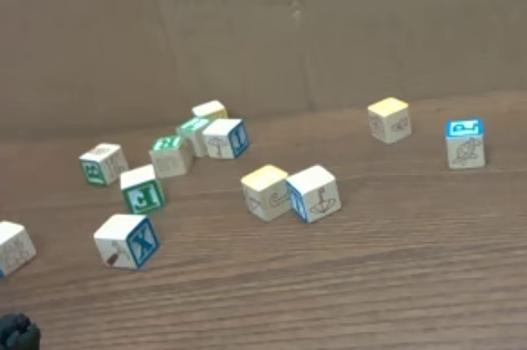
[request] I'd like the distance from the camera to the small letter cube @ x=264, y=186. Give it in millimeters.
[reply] Maybe 464 mm.
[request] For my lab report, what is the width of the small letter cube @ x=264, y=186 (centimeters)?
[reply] Approximately 3.7 cm.
